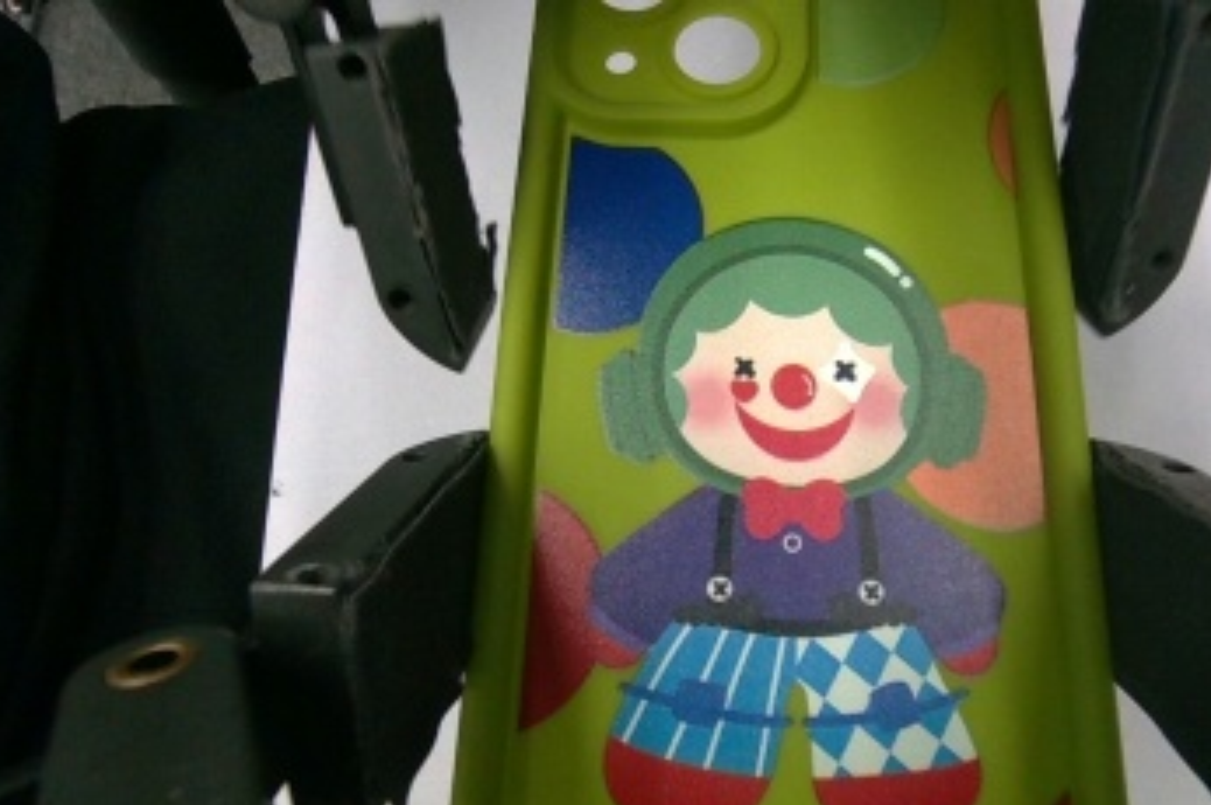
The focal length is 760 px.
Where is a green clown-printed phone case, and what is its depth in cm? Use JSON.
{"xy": [792, 656], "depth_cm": 8.0}
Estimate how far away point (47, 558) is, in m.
0.231
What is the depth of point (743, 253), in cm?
9.1
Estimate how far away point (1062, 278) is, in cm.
8.9
